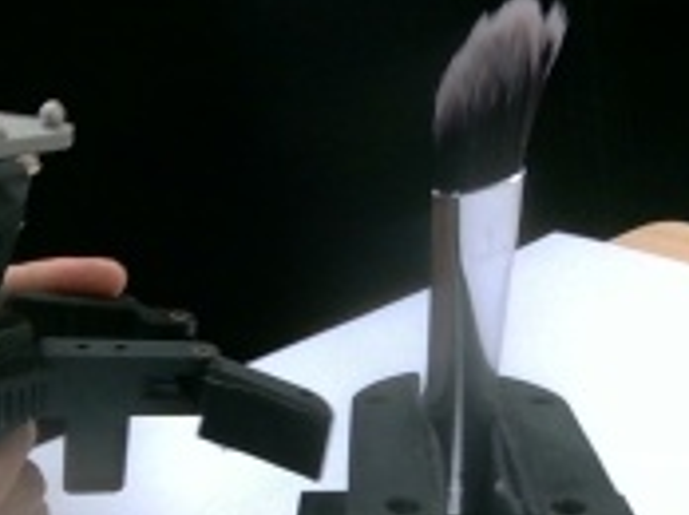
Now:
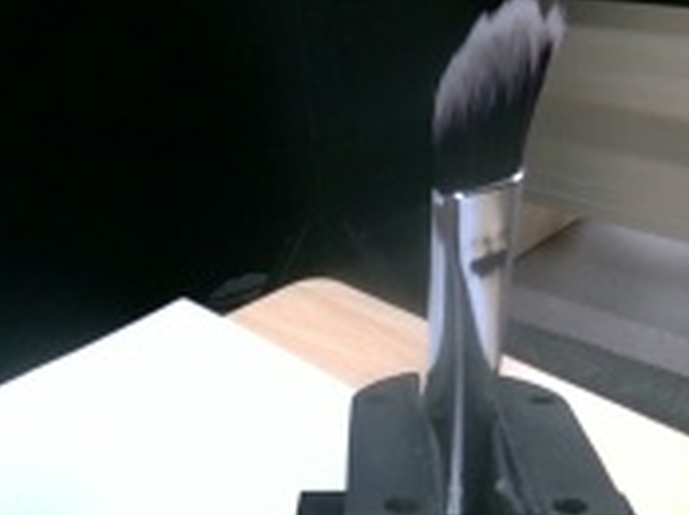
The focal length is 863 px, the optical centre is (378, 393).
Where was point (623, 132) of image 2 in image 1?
out of view
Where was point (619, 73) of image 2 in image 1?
out of view
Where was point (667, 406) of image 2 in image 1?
out of view
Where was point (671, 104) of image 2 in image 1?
out of view
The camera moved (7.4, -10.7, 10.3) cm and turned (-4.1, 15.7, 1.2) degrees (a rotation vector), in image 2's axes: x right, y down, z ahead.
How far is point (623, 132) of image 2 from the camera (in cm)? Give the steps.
Same point in image 1: out of view, so can't triangulate
Depth by eye ≈ 143.1 cm
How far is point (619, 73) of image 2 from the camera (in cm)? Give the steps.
Same point in image 1: out of view, so can't triangulate
Depth by eye ≈ 138.2 cm
